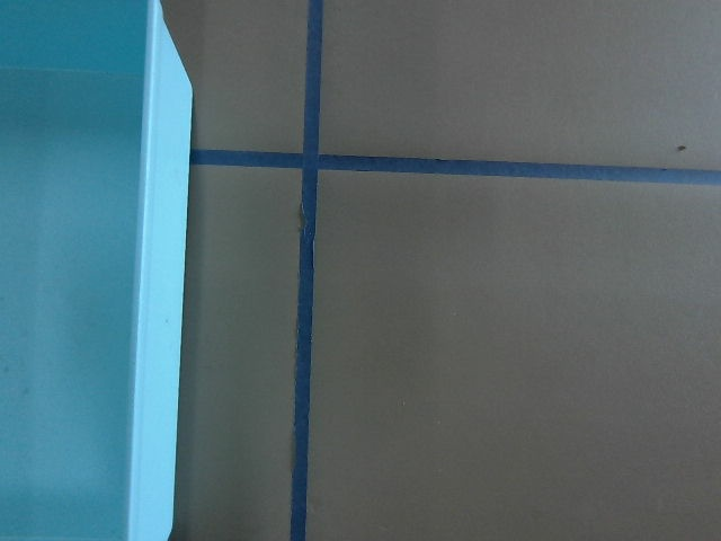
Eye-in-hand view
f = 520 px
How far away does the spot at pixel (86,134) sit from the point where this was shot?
approx. 34.3 cm
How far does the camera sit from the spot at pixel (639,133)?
approx. 36.6 cm
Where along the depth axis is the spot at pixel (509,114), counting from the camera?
approx. 36.2 cm
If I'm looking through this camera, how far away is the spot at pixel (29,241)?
approx. 33.9 cm
